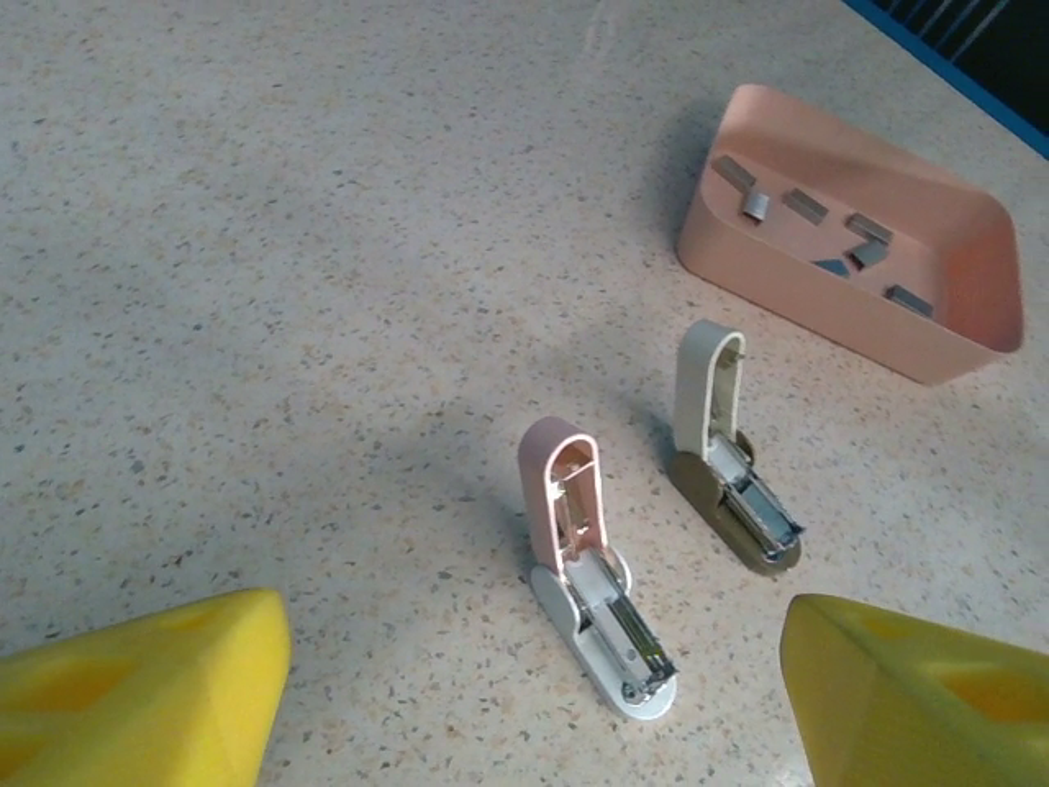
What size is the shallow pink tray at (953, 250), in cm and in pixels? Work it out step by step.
Physical size: about 18.9 cm
Edge pixels: (705, 167), (1022, 319)
Apparent size = sqrt((1022 - 705)^2 + (319 - 167)^2) = 352 px
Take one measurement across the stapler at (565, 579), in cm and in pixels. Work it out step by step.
Physical size: about 3.5 cm
Edge pixels: (533, 591), (622, 560)
Apparent size = sqrt((622 - 533)^2 + (591 - 560)^2) = 94 px
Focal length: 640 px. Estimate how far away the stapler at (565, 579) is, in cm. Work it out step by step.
Distance = focal length * physical size / apparent size = 640 * 3.5 / 94 = 23.8 cm
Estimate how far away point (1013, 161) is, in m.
0.490
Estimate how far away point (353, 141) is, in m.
0.333
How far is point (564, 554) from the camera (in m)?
0.222
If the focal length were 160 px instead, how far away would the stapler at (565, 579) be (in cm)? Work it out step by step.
Distance = focal length * physical size / apparent size = 160 * 3.5 / 94 = 6.0 cm
